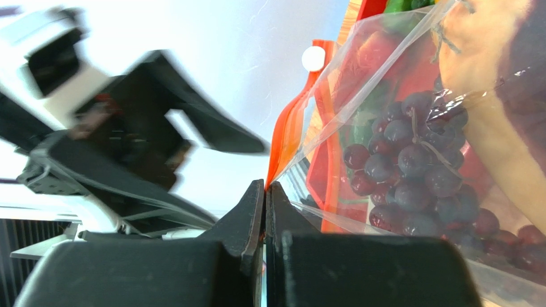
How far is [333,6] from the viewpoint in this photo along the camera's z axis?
2.333ft

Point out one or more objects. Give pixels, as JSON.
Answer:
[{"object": "orange zipper", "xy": [288, 135]}]

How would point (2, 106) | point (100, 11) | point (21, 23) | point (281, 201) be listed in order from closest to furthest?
point (281, 201)
point (21, 23)
point (2, 106)
point (100, 11)

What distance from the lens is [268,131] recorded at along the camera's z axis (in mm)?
845

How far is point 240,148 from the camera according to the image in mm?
247

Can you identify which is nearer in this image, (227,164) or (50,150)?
(50,150)

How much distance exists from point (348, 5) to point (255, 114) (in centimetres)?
36.4

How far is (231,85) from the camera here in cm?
76.3

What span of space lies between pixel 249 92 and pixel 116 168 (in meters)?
0.611

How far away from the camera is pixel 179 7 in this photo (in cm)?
66.4

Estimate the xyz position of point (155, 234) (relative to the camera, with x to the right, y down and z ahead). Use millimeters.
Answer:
(-96, 66, 233)

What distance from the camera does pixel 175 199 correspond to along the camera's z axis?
199 millimetres

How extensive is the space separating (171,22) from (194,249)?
2.482ft

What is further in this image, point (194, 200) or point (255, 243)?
point (194, 200)

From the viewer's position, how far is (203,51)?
71.5 centimetres

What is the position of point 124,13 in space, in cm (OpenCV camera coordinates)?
(-34.6, -32.7, 65.3)

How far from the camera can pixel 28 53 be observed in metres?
0.170

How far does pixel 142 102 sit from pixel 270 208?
0.621 feet
